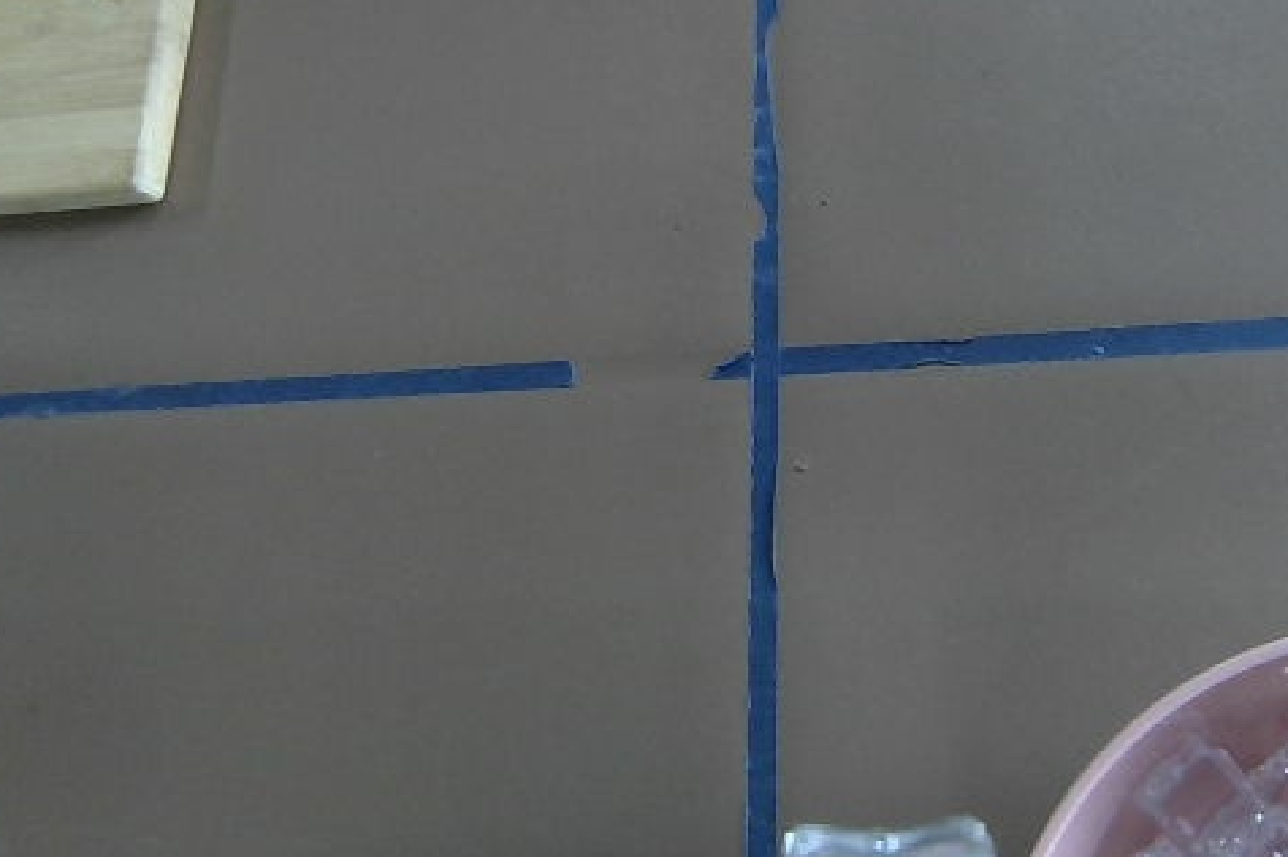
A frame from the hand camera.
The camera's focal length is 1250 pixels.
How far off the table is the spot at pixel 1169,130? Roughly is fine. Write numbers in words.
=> Zero inches
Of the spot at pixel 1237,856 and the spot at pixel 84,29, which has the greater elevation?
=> The spot at pixel 1237,856
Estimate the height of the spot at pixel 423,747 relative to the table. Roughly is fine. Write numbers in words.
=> Zero inches
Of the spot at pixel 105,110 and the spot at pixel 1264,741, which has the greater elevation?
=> The spot at pixel 1264,741
